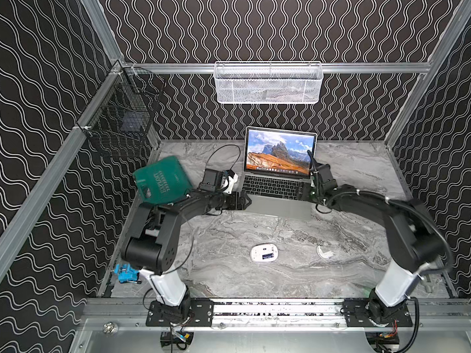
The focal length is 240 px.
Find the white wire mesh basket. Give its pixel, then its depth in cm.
(235, 83), 104.8 cm
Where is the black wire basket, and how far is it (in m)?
(124, 113), 0.998 m
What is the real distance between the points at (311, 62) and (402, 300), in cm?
84.0
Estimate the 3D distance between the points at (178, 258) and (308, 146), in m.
0.670
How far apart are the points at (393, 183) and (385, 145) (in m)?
0.247
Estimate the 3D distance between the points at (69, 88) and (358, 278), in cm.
107.7
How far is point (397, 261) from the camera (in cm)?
52.7
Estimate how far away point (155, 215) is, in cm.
53.6
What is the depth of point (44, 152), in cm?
62.0
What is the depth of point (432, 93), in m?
0.966
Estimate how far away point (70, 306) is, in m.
0.719
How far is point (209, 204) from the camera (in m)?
0.719
